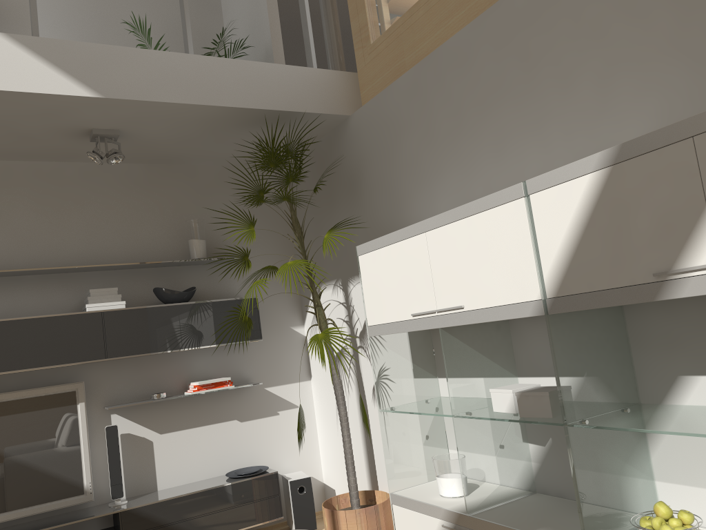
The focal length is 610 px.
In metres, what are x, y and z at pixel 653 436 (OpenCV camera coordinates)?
(1.09, 0.62, 2.22)

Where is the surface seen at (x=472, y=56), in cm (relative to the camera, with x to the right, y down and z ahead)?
(57, -100, 293)

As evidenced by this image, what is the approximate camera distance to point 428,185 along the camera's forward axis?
329 centimetres

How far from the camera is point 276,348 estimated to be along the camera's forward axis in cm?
461

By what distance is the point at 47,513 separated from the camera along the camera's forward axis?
12.2 ft

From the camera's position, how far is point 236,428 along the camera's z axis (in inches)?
172

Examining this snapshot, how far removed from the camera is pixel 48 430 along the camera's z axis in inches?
146

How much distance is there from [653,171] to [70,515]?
3671 millimetres

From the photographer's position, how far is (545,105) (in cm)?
257

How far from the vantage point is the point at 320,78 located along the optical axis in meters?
3.88

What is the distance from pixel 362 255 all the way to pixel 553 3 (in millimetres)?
1438

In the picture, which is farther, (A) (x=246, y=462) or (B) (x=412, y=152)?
(A) (x=246, y=462)

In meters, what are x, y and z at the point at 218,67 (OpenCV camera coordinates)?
(-0.78, -1.14, 3.55)

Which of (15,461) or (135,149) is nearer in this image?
(15,461)

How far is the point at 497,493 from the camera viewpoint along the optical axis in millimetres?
2630

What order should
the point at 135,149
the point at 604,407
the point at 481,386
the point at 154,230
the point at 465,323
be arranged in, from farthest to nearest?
the point at 154,230
the point at 135,149
the point at 481,386
the point at 465,323
the point at 604,407

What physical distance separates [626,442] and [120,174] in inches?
140

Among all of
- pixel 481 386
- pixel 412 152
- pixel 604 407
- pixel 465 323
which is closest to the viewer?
pixel 604 407

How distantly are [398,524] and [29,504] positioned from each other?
7.26 feet

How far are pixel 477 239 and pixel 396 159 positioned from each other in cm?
127

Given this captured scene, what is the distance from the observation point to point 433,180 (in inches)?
128

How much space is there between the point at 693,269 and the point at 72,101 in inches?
117

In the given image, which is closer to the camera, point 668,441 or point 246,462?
point 668,441
